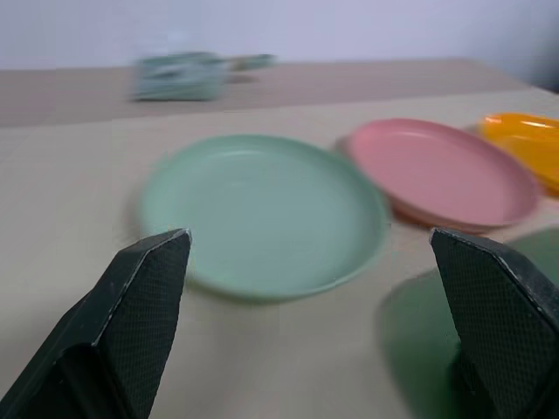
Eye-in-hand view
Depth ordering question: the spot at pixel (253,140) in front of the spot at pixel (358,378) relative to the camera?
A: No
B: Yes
A
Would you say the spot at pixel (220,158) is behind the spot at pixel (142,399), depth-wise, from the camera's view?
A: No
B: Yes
B
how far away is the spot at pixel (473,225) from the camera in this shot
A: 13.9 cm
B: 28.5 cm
B
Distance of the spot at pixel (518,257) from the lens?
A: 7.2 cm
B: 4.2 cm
A
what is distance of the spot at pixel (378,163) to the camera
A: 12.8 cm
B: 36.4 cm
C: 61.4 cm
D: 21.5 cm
B
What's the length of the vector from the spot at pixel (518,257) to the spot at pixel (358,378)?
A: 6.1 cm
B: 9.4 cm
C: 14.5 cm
C
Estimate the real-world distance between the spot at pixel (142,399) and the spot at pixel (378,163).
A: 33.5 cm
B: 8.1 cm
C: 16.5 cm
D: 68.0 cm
A
